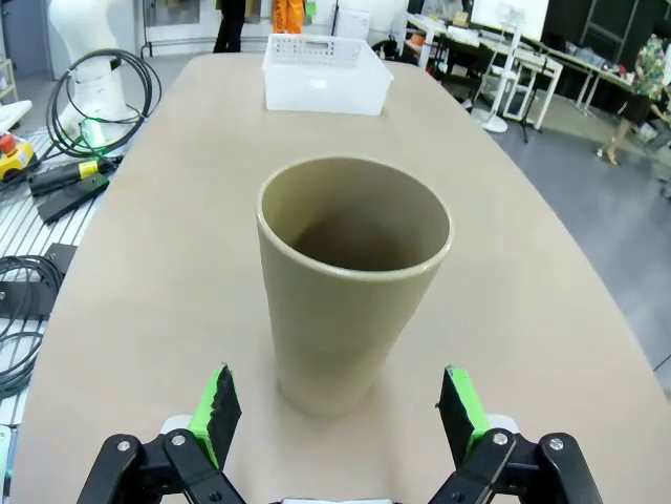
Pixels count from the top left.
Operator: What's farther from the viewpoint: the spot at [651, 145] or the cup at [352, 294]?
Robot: spot at [651, 145]
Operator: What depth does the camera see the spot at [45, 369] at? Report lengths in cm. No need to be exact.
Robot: 24
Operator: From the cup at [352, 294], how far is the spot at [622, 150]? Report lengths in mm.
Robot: 4915
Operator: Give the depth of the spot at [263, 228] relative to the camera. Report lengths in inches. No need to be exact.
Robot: 6
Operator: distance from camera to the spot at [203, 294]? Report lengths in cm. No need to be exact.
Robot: 31
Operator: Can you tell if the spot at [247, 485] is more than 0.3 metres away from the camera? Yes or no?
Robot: No.
